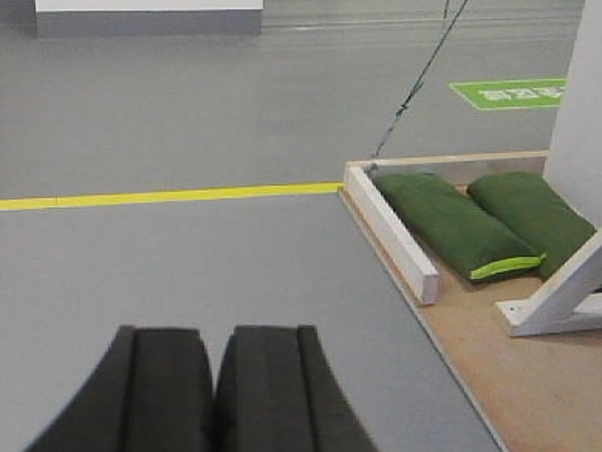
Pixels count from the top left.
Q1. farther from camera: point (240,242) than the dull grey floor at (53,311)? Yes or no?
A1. Yes

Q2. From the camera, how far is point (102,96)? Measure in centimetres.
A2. The depth is 255.6 centimetres.

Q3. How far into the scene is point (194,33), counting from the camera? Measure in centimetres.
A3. Around 321.6 centimetres.

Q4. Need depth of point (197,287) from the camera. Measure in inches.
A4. 64.8 inches, roughly.

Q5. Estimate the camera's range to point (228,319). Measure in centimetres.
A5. I'd say 155.9 centimetres.

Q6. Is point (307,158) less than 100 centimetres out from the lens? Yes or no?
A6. No

